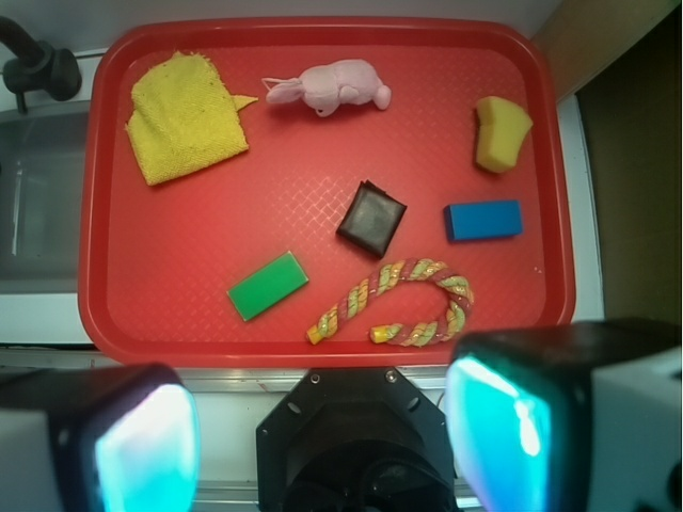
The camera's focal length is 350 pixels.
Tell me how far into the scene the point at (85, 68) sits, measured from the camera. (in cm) It's 31.2 centimetres away.
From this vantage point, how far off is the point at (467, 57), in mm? It's 319 millimetres away.
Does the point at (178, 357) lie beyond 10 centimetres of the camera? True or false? true
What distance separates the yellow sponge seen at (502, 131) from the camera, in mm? I'd estimate 293 millimetres.
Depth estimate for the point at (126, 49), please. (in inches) It's roughly 11.7 inches from the lens.
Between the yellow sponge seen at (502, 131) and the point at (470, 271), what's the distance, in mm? 122 millimetres
